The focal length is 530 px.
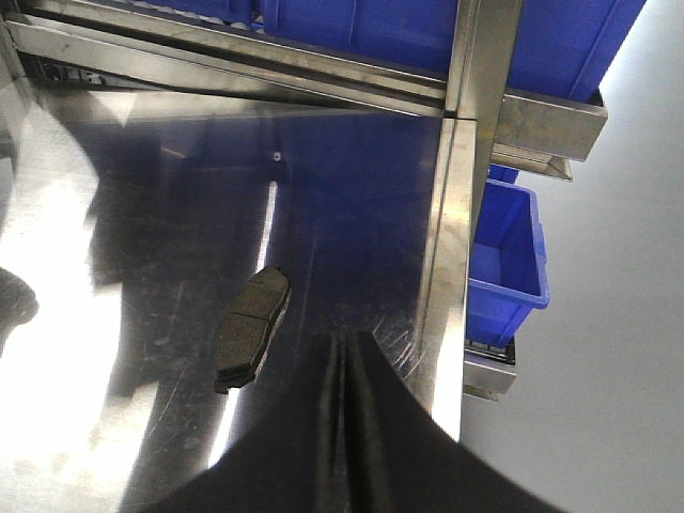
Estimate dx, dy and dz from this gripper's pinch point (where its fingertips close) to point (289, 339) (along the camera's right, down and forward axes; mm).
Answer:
(-39, 44, 269)

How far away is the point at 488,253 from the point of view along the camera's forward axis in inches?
50.52

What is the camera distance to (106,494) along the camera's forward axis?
1.007 feet

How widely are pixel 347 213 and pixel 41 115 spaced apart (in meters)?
0.409

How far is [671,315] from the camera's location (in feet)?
4.709

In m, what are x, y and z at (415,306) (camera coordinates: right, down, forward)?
(0.058, 0.053, 0.416)

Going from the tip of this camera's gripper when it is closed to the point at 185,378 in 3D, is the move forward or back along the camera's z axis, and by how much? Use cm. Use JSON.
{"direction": "forward", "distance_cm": 24.4}

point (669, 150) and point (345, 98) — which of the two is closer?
point (345, 98)

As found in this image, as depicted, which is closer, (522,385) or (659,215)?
(522,385)

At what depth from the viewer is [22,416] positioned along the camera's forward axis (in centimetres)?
34.3

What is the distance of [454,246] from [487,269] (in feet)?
2.701

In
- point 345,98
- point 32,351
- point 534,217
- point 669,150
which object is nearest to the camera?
point 32,351

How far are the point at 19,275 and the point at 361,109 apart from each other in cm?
41.6

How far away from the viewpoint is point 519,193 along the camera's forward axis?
1.212m

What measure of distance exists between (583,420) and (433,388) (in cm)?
102.9

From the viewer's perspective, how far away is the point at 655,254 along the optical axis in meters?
1.609

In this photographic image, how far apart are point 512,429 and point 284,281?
97.8cm

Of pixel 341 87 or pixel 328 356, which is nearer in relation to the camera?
pixel 328 356

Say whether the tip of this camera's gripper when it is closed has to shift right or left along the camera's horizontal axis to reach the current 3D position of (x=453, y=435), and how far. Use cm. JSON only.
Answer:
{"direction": "right", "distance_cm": 7.1}

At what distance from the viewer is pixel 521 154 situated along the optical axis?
73.4cm

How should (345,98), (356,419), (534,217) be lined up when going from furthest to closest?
(534,217) > (345,98) > (356,419)

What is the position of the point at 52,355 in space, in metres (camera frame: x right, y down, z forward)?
(-0.205, 0.083, 0.378)

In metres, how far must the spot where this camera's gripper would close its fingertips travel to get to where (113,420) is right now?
0.278

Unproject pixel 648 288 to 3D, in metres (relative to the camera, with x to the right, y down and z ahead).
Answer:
(0.869, 0.140, 1.511)

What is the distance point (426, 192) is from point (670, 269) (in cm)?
136.5

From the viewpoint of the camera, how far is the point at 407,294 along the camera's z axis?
425 mm

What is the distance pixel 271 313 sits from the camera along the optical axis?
394 millimetres
